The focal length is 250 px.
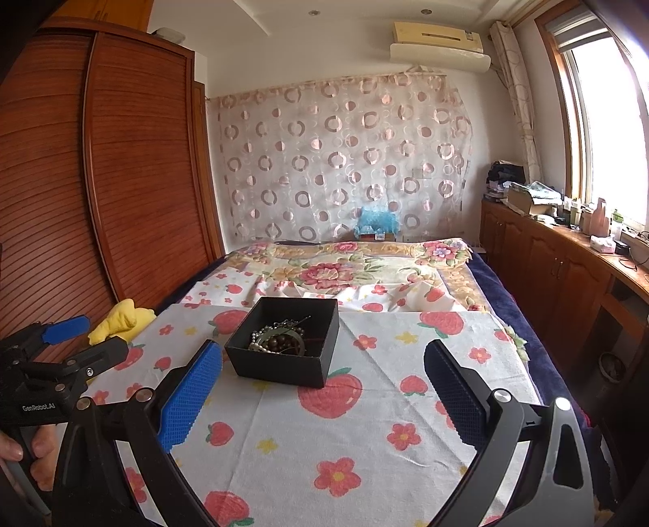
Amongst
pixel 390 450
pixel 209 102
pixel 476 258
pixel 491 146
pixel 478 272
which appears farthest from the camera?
pixel 209 102

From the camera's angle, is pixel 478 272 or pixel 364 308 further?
pixel 478 272

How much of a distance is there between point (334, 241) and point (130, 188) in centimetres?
174.9

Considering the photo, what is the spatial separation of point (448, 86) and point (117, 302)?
103.90 inches

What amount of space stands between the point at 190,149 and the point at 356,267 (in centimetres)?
114.4

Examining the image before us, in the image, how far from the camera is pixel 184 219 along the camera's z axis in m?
1.171

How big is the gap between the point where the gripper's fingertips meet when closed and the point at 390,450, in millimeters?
173

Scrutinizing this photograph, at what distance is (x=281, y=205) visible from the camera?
219.1 cm

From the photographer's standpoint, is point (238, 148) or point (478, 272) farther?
point (238, 148)

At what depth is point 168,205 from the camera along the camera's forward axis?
41.01 inches

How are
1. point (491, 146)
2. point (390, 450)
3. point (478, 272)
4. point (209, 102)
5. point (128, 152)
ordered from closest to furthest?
point (390, 450) → point (128, 152) → point (478, 272) → point (491, 146) → point (209, 102)

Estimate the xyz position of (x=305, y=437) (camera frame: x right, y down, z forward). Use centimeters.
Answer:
(-2.0, 17.6, 22.7)

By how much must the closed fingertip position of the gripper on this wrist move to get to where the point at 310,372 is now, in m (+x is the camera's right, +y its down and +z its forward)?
(-0.016, 0.080, 0.148)

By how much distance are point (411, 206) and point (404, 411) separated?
6.629 feet

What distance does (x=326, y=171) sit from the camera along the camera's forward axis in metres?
2.010

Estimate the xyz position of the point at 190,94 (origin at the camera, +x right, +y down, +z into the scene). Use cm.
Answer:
(-76.4, -102.5, 100.0)

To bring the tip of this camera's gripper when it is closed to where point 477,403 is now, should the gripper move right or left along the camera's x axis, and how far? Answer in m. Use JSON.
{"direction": "right", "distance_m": 0.048}

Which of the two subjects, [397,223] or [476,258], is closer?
[476,258]

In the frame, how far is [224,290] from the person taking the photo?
105.2 centimetres

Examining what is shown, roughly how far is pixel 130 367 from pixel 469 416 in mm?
479

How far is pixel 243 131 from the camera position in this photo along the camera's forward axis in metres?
1.941

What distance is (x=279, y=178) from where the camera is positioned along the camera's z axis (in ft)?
6.860

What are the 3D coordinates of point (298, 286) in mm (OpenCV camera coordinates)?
(-105, 57, 1057)

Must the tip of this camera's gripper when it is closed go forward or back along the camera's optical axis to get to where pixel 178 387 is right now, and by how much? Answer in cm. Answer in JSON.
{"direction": "back", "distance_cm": 5.8}

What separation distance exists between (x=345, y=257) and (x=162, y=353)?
1136mm

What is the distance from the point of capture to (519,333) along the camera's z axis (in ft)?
2.166

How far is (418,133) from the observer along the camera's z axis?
5.663 feet
